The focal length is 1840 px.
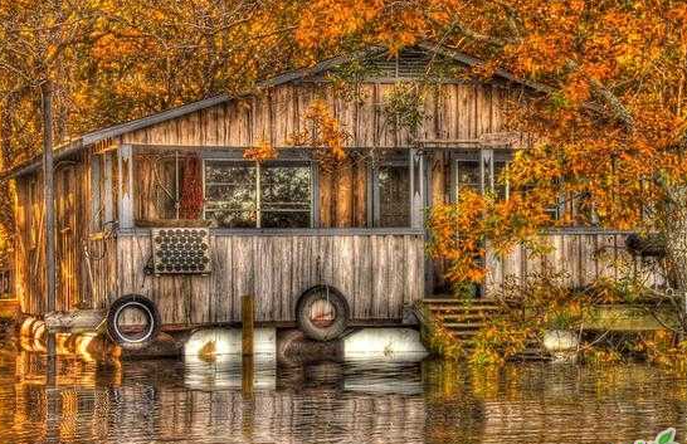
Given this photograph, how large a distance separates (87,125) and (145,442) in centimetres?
2924

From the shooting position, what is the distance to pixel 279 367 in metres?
30.9

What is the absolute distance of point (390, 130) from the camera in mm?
33920

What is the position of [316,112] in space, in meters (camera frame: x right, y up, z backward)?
(-0.49, 1.98, -33.24)

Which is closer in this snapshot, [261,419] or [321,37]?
[261,419]

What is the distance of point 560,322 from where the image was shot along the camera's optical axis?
28031 mm

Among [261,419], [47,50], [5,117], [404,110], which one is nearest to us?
[261,419]

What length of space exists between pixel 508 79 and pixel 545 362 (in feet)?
19.5

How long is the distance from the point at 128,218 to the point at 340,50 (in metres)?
10.1

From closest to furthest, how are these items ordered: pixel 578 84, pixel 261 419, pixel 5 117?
pixel 261 419 < pixel 578 84 < pixel 5 117

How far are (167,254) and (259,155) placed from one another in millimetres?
2423

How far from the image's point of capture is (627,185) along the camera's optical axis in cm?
2679

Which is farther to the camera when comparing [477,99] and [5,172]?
[5,172]

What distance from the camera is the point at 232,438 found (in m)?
19.2

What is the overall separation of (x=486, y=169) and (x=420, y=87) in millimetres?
2719

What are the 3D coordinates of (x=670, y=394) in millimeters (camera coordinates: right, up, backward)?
(4238, -2238, -23809)

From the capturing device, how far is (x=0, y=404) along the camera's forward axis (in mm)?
23525

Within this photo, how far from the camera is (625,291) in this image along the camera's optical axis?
27.9 meters

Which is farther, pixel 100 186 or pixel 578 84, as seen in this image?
pixel 100 186

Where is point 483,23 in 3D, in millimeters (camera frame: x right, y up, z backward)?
(2894, 4102, -37823)

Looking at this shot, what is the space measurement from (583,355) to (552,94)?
232 inches

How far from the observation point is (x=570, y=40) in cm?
2674

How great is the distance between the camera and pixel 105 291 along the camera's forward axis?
33.6 meters
